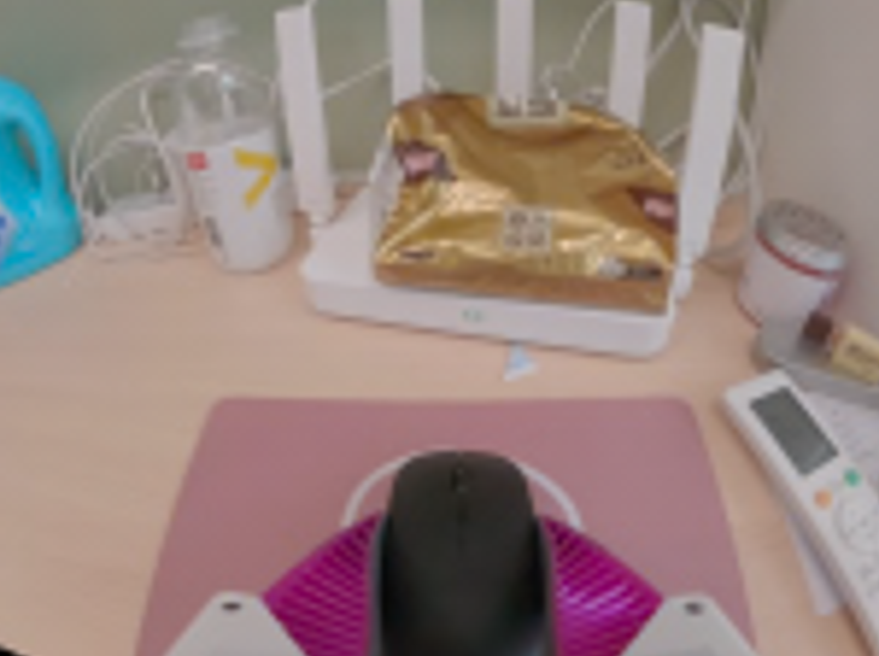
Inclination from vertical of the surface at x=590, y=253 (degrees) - 34 degrees
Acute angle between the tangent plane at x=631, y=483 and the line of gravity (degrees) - 90 degrees
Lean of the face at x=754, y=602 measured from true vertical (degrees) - 90 degrees
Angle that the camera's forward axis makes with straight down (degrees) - 48 degrees
